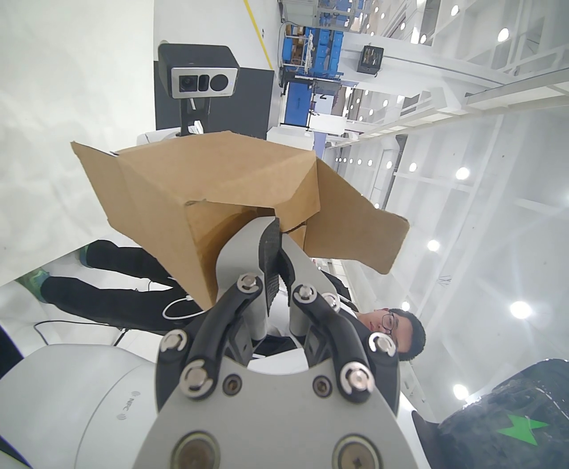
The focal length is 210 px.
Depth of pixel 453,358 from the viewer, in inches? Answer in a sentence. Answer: The camera sees pixel 453,358 at a depth of 126.5 in.
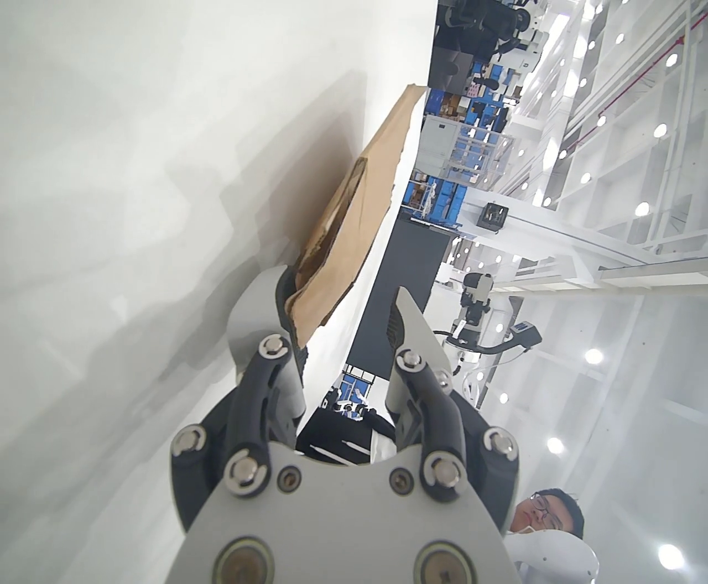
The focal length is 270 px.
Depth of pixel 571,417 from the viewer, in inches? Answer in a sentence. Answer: The camera sees pixel 571,417 at a depth of 202.5 in.
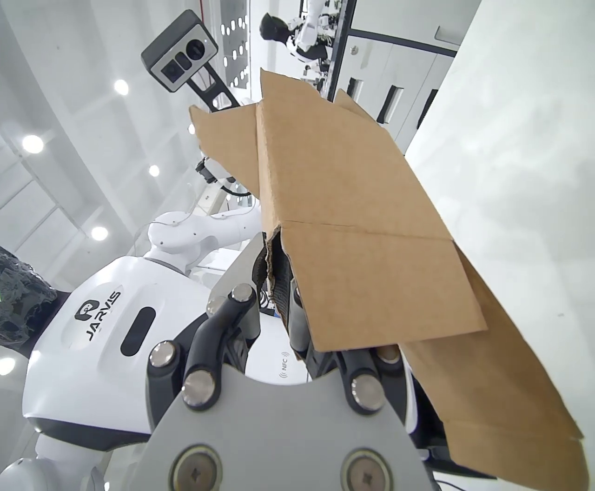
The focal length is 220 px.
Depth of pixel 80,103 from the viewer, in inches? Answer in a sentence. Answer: The camera sees pixel 80,103 at a depth of 113.3 in.
